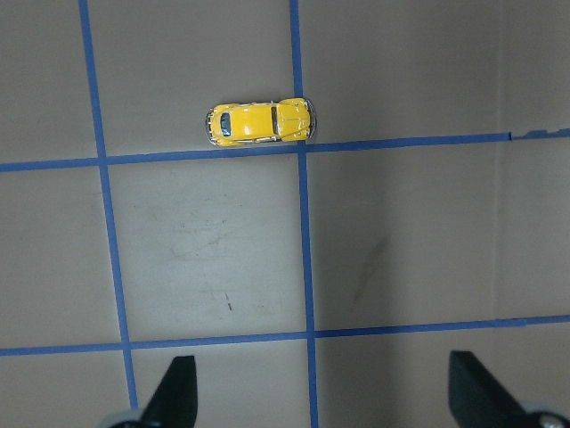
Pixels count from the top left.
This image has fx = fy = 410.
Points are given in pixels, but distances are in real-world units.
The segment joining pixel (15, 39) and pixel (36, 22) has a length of 0.03 m.
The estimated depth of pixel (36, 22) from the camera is 0.47 m.
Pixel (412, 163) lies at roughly 0.50 m from the camera.
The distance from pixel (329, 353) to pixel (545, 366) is 0.29 m.
